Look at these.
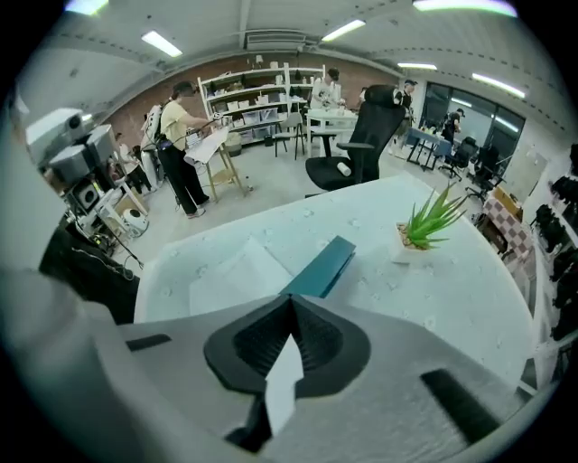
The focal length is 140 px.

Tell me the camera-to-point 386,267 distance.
17.6 centimetres
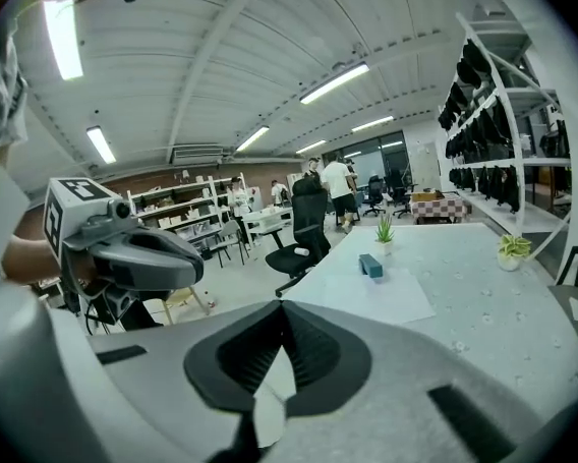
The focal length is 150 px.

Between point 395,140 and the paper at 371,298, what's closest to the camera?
the paper at 371,298
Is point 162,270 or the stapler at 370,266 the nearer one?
point 162,270
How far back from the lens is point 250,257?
292.2 centimetres
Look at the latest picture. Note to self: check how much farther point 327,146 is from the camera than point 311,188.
370.4 centimetres
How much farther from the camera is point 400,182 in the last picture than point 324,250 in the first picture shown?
305.9 centimetres
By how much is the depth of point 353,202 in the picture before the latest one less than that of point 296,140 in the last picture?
449.8 centimetres
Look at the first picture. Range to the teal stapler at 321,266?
14.8 centimetres
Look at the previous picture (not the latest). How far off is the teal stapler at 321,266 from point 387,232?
16.3 centimetres
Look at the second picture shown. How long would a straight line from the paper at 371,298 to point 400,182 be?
410.7 centimetres
